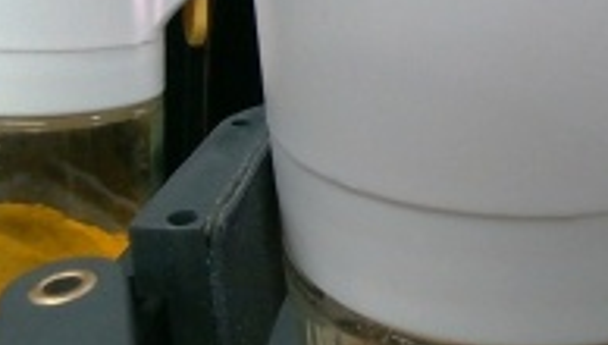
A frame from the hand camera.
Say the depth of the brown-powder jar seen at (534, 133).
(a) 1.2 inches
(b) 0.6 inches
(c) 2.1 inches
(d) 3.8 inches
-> (c) 2.1 inches
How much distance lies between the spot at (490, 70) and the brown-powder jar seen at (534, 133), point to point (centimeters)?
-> 0.6 centimeters
